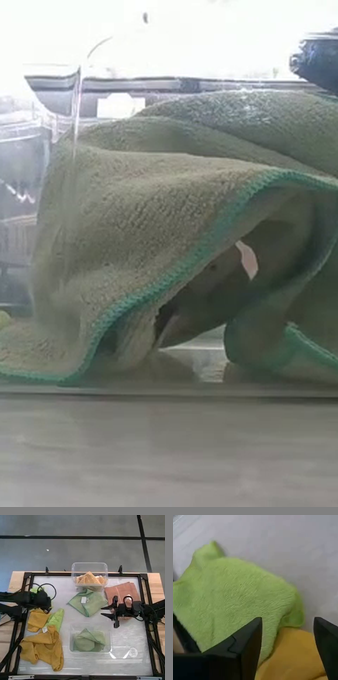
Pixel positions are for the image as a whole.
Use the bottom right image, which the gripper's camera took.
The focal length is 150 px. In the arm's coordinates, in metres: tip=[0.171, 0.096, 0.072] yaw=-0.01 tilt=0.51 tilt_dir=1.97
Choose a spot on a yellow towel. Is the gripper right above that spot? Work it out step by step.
Yellow towel: at (295, 655)
Spot straight below the gripper: (297, 621)
Offset right in the image ~ -0.001 m
Offset up in the image ~ -0.036 m
Image right, in the arm's axes = (cos(yaw), sin(yaw)) = (cos(-0.01), sin(-0.01)) = (1.000, -0.010)
Image up, in the arm's axes = (-sin(yaw), cos(yaw)) = (0.010, 1.000)
Move = offset right * image right + offset up * image up = -0.001 * (1.000, -0.010) + (-0.036) * (0.010, 1.000) = (-0.001, -0.036) m
Goal = tip + move = (0.171, 0.096) + (-0.001, -0.036) = (0.170, 0.060) m
Distance to move = sqrt((-0.001)**2 + (-0.036)**2) = 0.036 m
Lined up (within 0.02 m)? 0.036 >= 0.02, so no
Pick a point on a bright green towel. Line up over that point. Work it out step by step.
Bright green towel: at (230, 602)
Spot straight below the gripper: (297, 621)
Offset right in the image ~ -0.076 m
Offset up in the image ~ 0.022 m
Image right, in the arm's axes = (cos(yaw), sin(yaw)) = (cos(-0.01), sin(-0.01)) = (1.000, -0.010)
Image up, in the arm's axes = (-sin(yaw), cos(yaw)) = (0.010, 1.000)
Move = offset right * image right + offset up * image up = -0.076 * (1.000, -0.010) + 0.022 * (0.010, 1.000) = (-0.076, 0.023) m
Goal = tip + move = (0.171, 0.096) + (-0.076, 0.023) = (0.095, 0.119) m
Distance to move = sqrt((-0.076)**2 + 0.023**2) = 0.079 m
Lined up already (within 0.02 m)? 0.079 >= 0.02, so no
